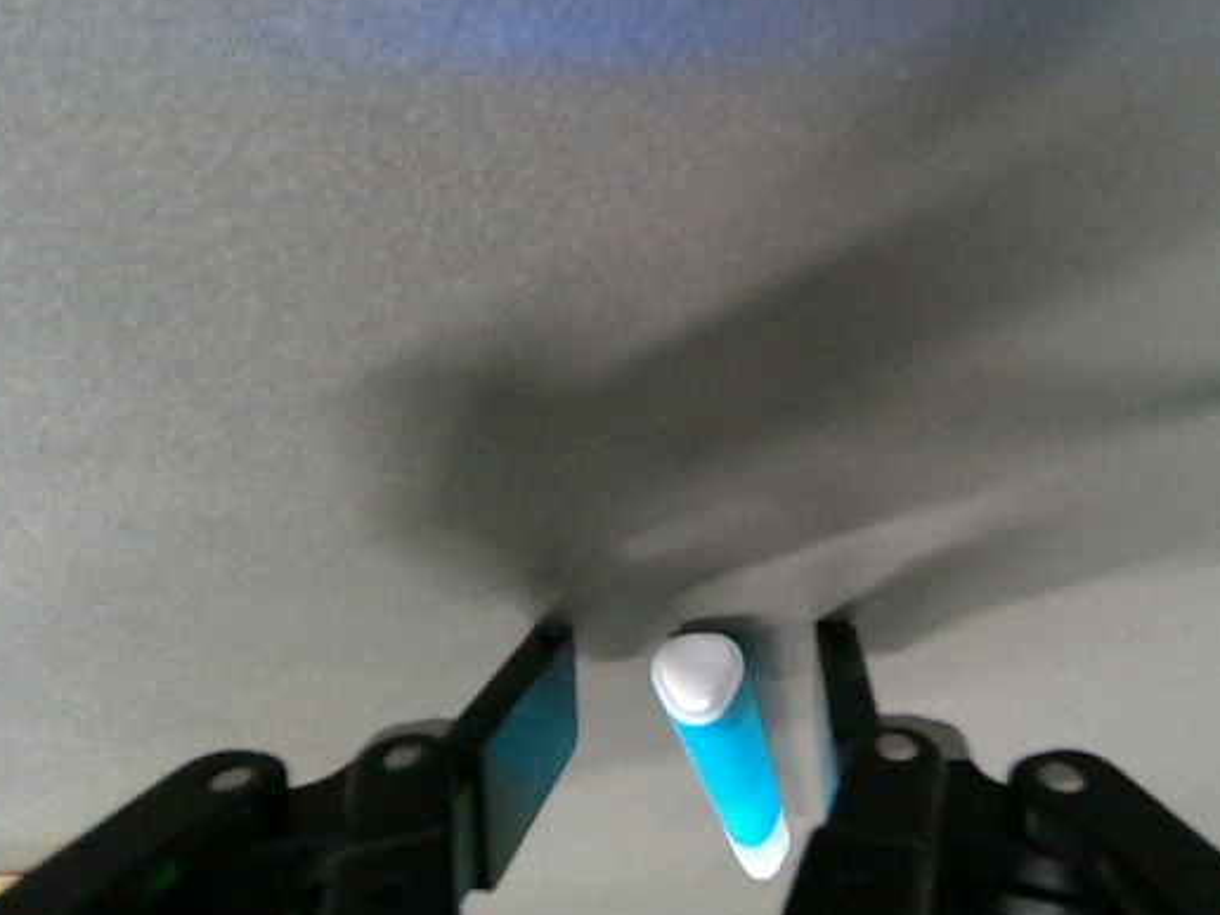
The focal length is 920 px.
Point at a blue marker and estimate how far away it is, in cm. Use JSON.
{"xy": [701, 677], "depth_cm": 14.2}
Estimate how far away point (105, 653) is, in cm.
14.8
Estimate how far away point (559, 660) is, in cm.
15.0
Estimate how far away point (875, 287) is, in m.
0.091
